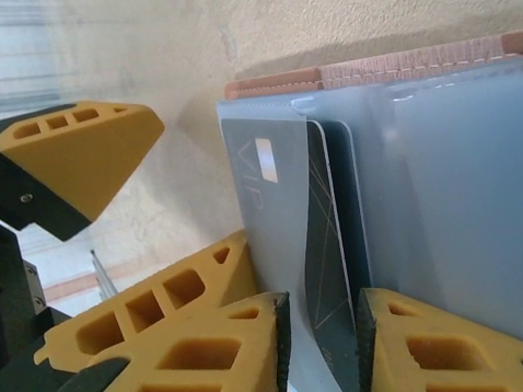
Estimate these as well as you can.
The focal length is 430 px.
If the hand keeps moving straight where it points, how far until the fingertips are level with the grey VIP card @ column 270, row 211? 29 millimetres
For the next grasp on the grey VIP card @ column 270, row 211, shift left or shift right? left
